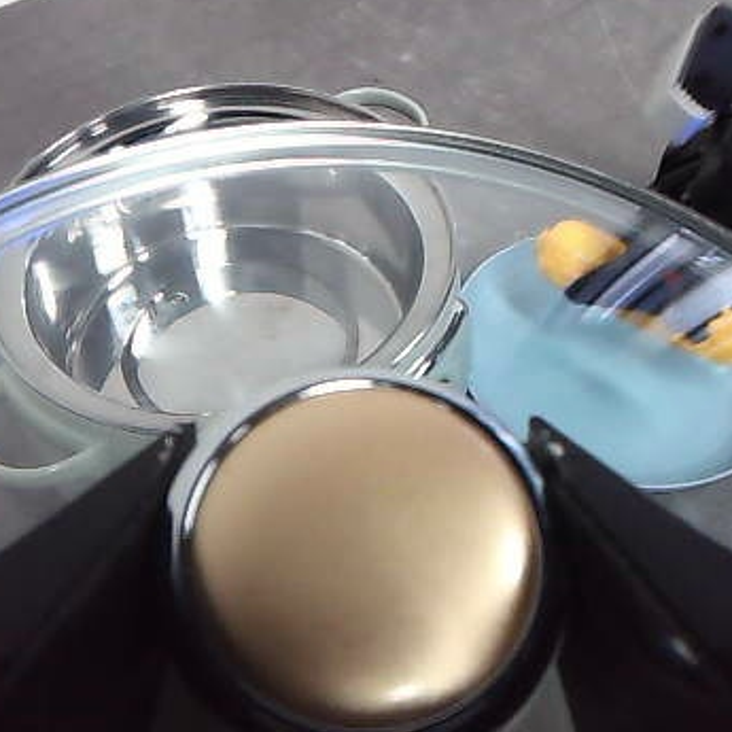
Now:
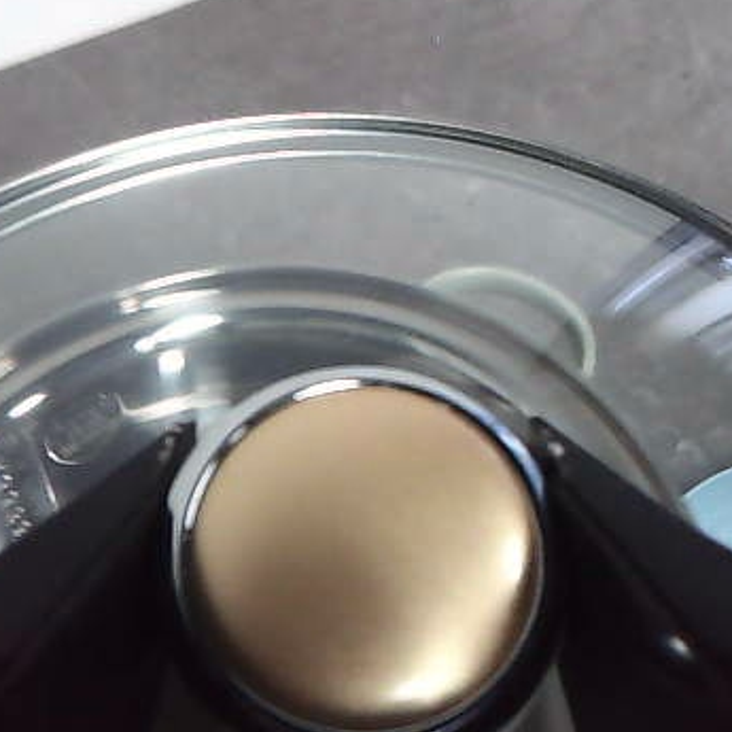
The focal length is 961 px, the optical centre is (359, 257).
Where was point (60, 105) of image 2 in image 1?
[104, 11]
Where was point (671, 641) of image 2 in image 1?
on the gripper
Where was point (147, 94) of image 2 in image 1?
[167, 3]
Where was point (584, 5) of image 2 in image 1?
out of view
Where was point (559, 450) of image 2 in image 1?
on the gripper
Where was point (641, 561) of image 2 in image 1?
on the gripper
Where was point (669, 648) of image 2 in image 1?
on the gripper
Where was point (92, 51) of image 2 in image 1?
out of view
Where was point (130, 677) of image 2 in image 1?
on the gripper
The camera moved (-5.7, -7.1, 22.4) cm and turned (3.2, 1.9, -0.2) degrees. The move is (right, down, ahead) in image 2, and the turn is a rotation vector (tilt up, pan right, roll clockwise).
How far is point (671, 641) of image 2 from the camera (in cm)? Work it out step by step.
In image 1: it moves with the camera, so can't triangulate
Depth by eye: about 8.2 cm
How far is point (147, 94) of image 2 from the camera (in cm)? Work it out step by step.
In image 1: (167, 3)
Lens distortion: small
With the camera's turn undone = (167, 3) rotated by (-3.2, -1.9, 0.2) degrees = (137, 57)
Parallax in y = 57 - 94 = -37 px
Pixels from centre = 57 - 257 = -200 px
Depth = (focal length * move down - pixels from centre * move ahead) / parallax = (961 * (-7.1) - (-200) * 22.4) / (-37) = (-6823.1 - (-4480)) / (-37) = -2343.1 / (-37) = 63.3 cm
